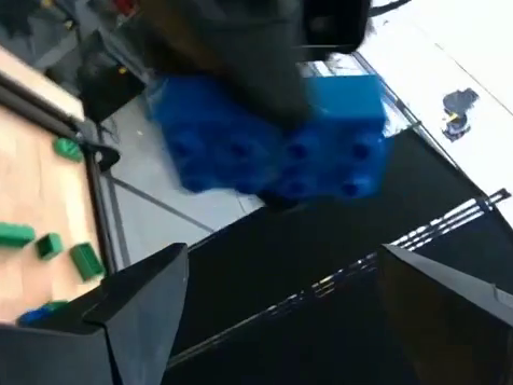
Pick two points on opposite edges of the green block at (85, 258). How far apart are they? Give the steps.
Actual size: about 6.0 cm
Opposite edges: (78, 245), (94, 275)
Size in pixels = sqrt((94 - 78)^2 + (275 - 245)^2) = 34 px
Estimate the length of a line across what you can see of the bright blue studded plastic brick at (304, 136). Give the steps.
Actual size: about 6.5 cm
Opposite edges: (165, 138), (383, 136)
Size in pixels = sqrt((383 - 165)^2 + (138 - 136)^2) = 218 px
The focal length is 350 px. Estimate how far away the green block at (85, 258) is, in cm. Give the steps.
Distance from the camera = focal length * actual size / size in pixels = 350 * 6.0 / 34 = 61.8 cm
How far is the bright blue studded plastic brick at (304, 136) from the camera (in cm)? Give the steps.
Distance from the camera = focal length * actual size / size in pixels = 350 * 6.5 / 218 = 10.4 cm
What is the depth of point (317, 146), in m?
0.10
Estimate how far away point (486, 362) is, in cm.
6.3
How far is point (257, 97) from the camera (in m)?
0.10
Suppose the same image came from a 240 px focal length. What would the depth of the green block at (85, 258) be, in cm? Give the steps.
Distance from the camera = focal length * actual size / size in pixels = 240 * 6.0 / 34 = 42.4 cm
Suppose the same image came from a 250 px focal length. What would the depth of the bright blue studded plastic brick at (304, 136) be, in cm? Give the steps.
Distance from the camera = focal length * actual size / size in pixels = 250 * 6.5 / 218 = 7.5 cm
